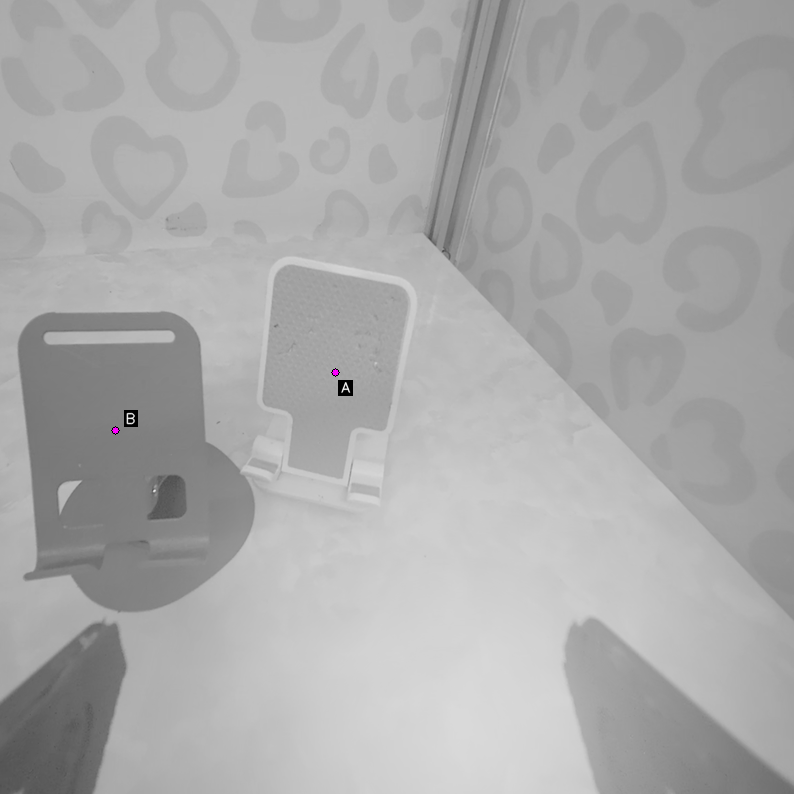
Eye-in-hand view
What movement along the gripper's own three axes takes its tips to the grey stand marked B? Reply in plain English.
7.7 cm to the left, 0.2 cm up and 7.6 cm forward, relative to the hand.

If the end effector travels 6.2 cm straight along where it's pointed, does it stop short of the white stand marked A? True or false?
True.

